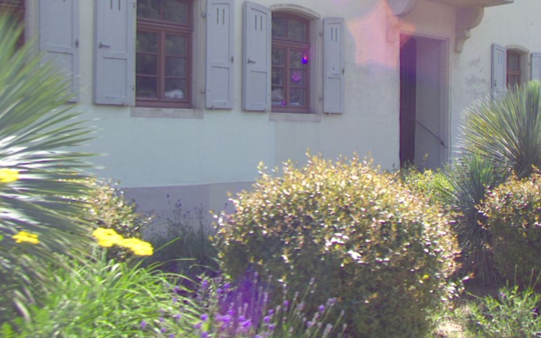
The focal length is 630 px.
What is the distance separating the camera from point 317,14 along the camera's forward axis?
375 inches

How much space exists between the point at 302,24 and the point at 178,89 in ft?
8.40

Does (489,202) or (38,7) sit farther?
(38,7)

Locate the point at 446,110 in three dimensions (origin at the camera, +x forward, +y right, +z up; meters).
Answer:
(11.81, 3.33, 1.08)

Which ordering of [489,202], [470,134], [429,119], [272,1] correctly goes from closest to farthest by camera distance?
[489,202] → [470,134] → [272,1] → [429,119]

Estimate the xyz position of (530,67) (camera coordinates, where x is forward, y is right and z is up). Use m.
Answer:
(13.62, 5.69, 2.13)

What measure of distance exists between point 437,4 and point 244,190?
5.41 meters

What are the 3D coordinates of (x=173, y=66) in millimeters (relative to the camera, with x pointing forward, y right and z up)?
(8826, -1387, 1409)

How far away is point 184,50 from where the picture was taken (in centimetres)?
837

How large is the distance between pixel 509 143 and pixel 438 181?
0.75 metres

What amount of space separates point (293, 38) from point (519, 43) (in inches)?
249

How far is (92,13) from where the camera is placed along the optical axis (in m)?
7.21

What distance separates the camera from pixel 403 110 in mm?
12213

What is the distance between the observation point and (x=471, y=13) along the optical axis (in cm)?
1156

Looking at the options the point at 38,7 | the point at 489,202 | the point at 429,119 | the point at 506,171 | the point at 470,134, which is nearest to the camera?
the point at 489,202

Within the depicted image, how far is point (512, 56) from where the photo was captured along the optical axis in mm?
13946

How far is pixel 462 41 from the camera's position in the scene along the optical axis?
11845mm

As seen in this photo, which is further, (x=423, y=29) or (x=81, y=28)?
(x=423, y=29)

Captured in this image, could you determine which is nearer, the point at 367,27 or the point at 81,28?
the point at 81,28

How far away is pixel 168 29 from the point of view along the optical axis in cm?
806

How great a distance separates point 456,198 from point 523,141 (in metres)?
0.92

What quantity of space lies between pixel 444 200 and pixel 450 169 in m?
0.30

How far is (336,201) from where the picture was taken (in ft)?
32.4
